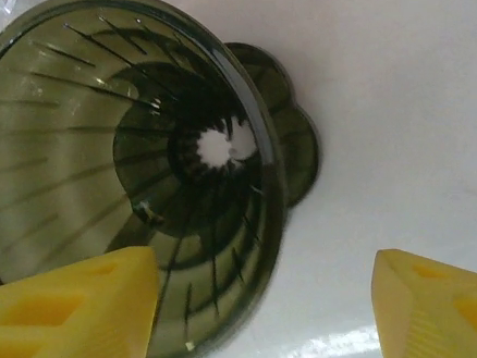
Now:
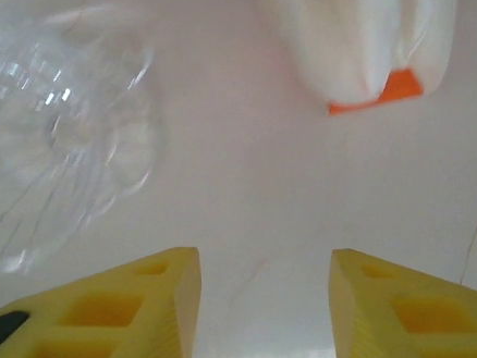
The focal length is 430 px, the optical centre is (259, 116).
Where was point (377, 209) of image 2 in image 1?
[369, 42]
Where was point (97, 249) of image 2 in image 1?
hidden
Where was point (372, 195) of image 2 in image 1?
[358, 25]
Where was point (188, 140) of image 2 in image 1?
hidden
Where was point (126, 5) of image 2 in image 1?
out of view
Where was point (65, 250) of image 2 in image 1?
hidden
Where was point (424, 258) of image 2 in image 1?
[450, 90]
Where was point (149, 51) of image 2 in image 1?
out of view
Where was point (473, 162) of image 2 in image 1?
out of view
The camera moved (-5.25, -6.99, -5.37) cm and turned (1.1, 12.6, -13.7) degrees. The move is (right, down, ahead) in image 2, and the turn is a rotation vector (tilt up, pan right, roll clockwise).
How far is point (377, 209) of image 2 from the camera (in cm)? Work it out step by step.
In image 1: (369, 42)
Lens distortion: small
Without the rotation = (369, 42) rotated by (-1.1, -12.6, 13.7) degrees = (286, 69)
Parallax in y = 69 - 209 = -140 px
Pixels from centre = 69 - 116 = -47 px
Depth = (focal length * move down - pixels from centre * move ahead) / parallax = (430 * (-6.99) - (-47) * (-5.37)) / (-140) = (-3005.7 - 252.39) / (-140) = -3258.09 / (-140) = 23.3 cm
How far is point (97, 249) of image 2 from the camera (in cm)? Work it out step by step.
In image 1: hidden, so can't triangulate
Depth by eye ~ 24.6 cm
